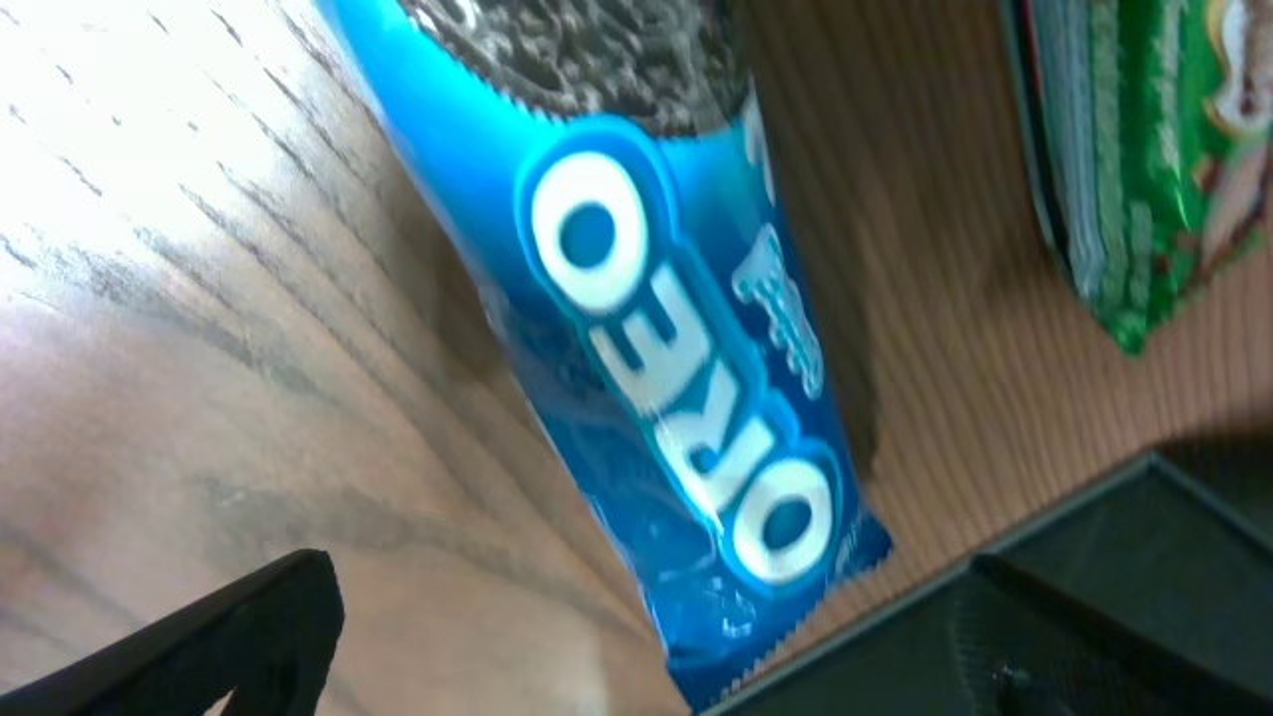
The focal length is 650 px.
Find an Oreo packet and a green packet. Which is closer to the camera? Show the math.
Oreo packet: pixel (567, 110), depth ≈ 6.0 cm
Green packet: pixel (1142, 70), depth ≈ 9.2 cm
Comparison: 6.0 < 9.2
Closer to the camera: Oreo packet
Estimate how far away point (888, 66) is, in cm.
10.5
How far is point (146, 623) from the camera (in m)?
0.138
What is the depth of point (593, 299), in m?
0.072
